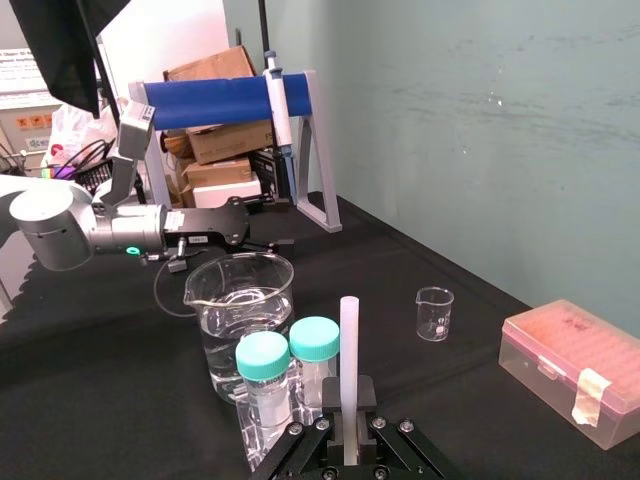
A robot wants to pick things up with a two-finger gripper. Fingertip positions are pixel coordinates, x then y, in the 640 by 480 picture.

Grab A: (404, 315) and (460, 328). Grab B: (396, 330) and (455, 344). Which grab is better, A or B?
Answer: A

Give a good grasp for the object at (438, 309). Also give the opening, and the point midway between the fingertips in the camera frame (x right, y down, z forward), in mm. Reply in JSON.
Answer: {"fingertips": [[406, 314], [460, 321]], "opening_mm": 60, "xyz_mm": [124, 81, 446]}

